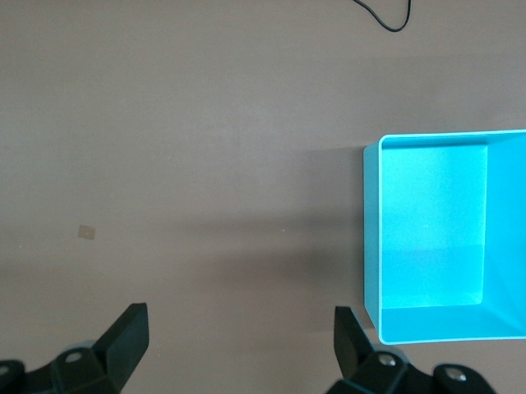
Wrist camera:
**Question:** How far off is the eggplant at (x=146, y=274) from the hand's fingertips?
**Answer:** no eggplant visible

**Question:** At which pixel can you see the bin, and how far away, in mm?
**Answer:** (x=371, y=238), 510 millimetres

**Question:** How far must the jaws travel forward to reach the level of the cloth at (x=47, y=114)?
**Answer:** can't see any cloth

